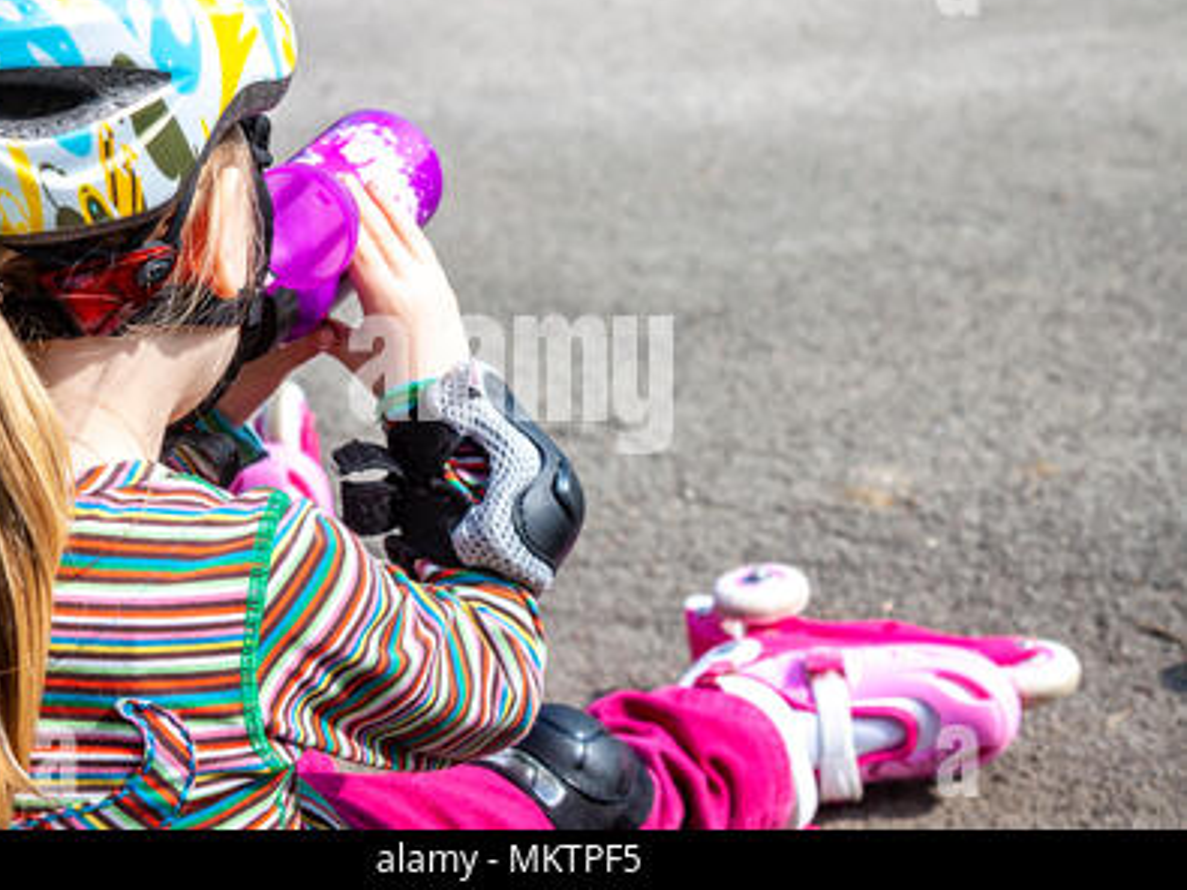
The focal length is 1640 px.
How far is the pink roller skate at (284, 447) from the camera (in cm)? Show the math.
Endpoints: (291, 380), (291, 495)
Physical span ~ 19.3 cm
Apparent span = 495 - 380 = 115 px
Distance = focal length * physical span / apparent span = 1640 * 19.3 / 115 = 275.2 cm
